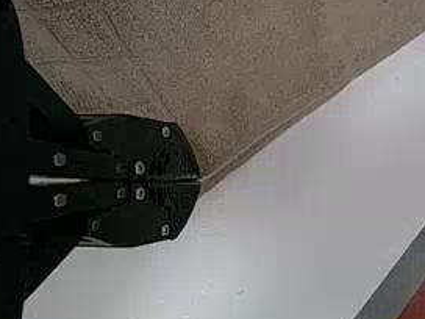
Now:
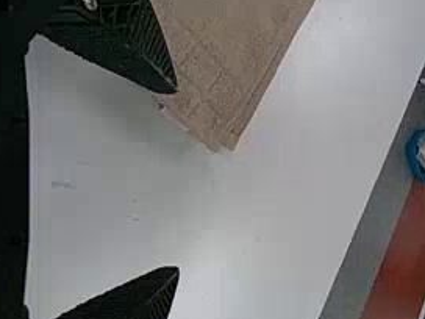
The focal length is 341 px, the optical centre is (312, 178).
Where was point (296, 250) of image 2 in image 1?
[291, 308]
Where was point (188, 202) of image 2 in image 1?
[184, 235]
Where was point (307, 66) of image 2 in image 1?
[353, 117]
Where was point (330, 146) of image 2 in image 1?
[359, 205]
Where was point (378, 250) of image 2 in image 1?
[397, 304]
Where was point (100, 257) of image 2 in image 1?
[73, 274]
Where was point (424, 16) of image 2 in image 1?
out of view
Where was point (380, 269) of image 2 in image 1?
out of view
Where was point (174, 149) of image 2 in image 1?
hidden
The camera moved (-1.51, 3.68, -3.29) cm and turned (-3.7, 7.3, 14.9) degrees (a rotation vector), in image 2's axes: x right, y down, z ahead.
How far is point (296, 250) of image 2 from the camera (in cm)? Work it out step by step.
Same point in image 1: (291, 308)
Lens distortion: small
With the camera's turn undone = (291, 308) rotated by (3.7, -7.3, -14.9) degrees = (279, 291)
Disparity in y = 291 - 250 = 41 px
Pixels from centre = 291 - 178 = 113 px
Depth = (focal length * move down - pixels from centre * move ahead) / disparity = (341 * 3.68 - 113 * (-3.29)) / 41 = (1254.88 - (-371.77)) / 41 = 1626.65 / 41 = 39.7 cm
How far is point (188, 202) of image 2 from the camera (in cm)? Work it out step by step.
Same point in image 1: (184, 235)
Lens distortion: small
With the camera's turn undone = (184, 235) rotated by (3.7, -7.3, -14.9) degrees = (152, 253)
Disparity in y = 253 - 202 = 51 px
Pixels from centre = 253 - 178 = 75 px
Depth = (focal length * move down - pixels from centre * move ahead) / disparity = (341 * 3.68 - 75 * (-3.29)) / 51 = (1254.88 - (-246.75)) / 51 = 1501.63 / 51 = 29.4 cm
